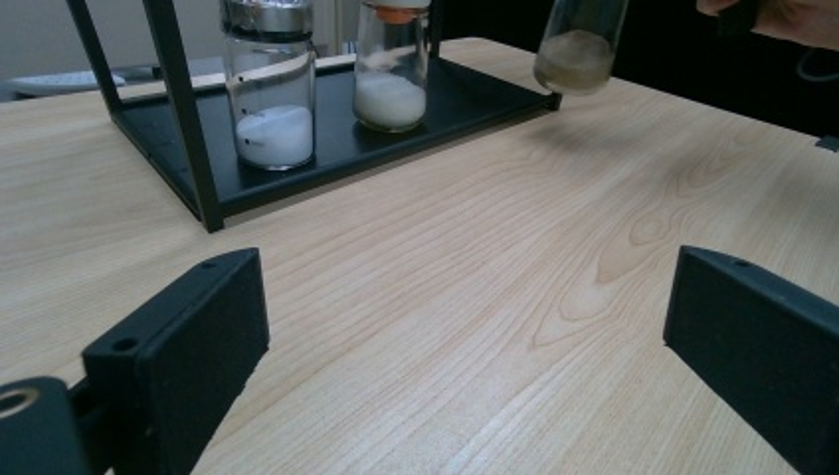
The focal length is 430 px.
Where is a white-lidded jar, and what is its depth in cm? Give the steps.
Position in the image: (392, 52)
Endpoints: (355, 65), (427, 66)
Apparent size = sqrt((427 - 355)**2 + (66 - 65)**2) = 72 px
Actual size ~ 5.9 cm
Depth = focal length * actual size / apparent size = 430 * 5.9 / 72 = 35.2 cm
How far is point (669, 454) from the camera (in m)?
0.170
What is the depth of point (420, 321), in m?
0.215
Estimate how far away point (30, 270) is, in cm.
22.0
